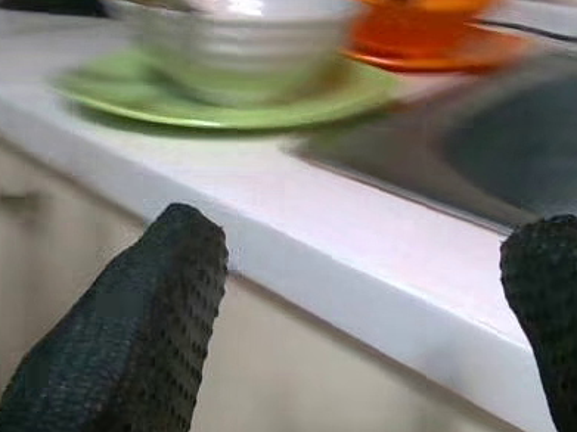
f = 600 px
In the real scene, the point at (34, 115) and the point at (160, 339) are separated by 36.2 centimetres, point to point.
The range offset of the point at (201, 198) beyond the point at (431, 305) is 7.9 centimetres.
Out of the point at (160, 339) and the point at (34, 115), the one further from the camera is the point at (34, 115).
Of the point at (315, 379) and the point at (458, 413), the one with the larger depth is the point at (315, 379).
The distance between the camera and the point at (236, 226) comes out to 28.5 centimetres.
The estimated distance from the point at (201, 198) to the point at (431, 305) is 13.2 centimetres.
